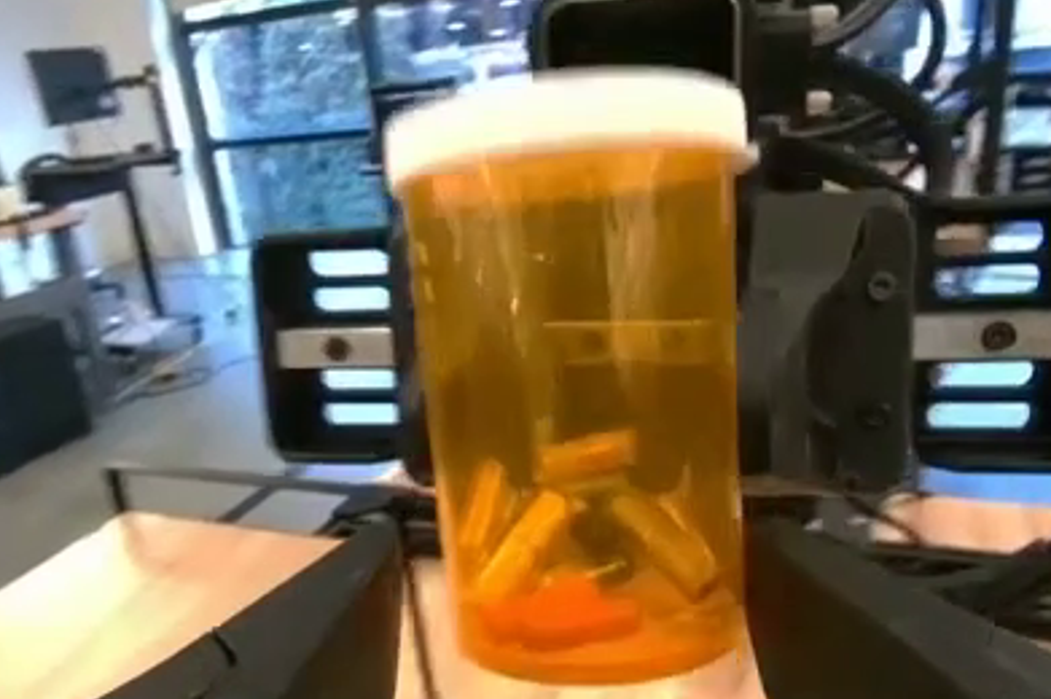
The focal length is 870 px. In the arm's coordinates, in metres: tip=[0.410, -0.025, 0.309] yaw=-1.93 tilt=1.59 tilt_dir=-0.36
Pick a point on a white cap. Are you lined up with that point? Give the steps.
White cap: pixel (581, 106)
Where the gripper would land if lowered straight down: (567, 560)
Gap right in the picture ≈ 0.003 m
Gap up in the picture ≈ -0.002 m
Picture right, in the arm's axes = (cos(yaw), sin(yaw)) = (cos(-1.93), sin(-1.93)) = (-0.352, -0.936)
Picture up, in the arm's axes = (-sin(yaw), cos(yaw)) = (0.936, -0.352)
Move = gap right · picture right + gap up · picture up = 0.003 · (-0.352, -0.936) + (-0.002) · (0.936, -0.352) = (-0.003, -0.002) m
Goal = tip + move = (0.410, -0.025) + (-0.003, -0.002) = (0.407, -0.027) m
Distance to move = √((-0.003)² + (-0.002)²) = 0.004 m
Lined up (within 0.02 m)? 0.004 < 0.02, so yes
